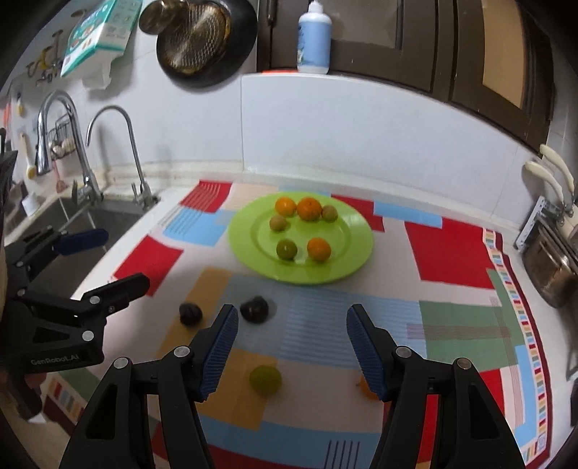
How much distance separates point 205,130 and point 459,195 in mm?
555

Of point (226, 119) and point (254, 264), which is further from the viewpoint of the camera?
point (226, 119)

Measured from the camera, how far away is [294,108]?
1.118 feet

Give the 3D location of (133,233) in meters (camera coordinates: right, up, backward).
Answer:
(-0.296, 0.028, -0.339)

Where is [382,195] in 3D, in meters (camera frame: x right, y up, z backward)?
(0.176, 0.103, -0.400)

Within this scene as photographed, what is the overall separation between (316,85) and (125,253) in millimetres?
431

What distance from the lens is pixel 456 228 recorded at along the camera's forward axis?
37.3 centimetres

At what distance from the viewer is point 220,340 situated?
0.086 m

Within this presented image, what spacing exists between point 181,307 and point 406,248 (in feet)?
1.121

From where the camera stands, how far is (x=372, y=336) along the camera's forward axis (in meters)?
0.083

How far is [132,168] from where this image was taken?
18.77 inches

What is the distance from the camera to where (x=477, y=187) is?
339mm

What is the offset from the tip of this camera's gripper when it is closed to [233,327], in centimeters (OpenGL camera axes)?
(-3.1, -0.4, 2.3)

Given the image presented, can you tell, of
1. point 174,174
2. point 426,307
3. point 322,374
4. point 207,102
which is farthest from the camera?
point 174,174

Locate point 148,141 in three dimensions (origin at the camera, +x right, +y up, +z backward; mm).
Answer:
(-362, 269, -427)

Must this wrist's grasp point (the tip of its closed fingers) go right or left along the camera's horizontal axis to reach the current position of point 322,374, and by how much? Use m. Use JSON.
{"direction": "right", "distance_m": 0.028}

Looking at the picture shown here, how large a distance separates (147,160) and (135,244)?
294 millimetres

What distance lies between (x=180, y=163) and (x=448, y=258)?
60.1 cm

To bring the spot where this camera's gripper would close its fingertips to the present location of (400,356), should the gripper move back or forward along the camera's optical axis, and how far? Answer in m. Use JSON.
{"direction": "back", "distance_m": 0.060}

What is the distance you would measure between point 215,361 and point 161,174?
0.545 m

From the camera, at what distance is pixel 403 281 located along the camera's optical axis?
11.12 inches

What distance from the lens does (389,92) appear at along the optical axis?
0.283 meters

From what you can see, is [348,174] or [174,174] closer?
[348,174]

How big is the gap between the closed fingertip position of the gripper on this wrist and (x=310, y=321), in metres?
0.117

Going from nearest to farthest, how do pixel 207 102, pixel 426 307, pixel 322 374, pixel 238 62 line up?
pixel 322 374 < pixel 426 307 < pixel 238 62 < pixel 207 102

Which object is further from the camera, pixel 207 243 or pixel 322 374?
pixel 207 243

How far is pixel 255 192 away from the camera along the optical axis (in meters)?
0.427
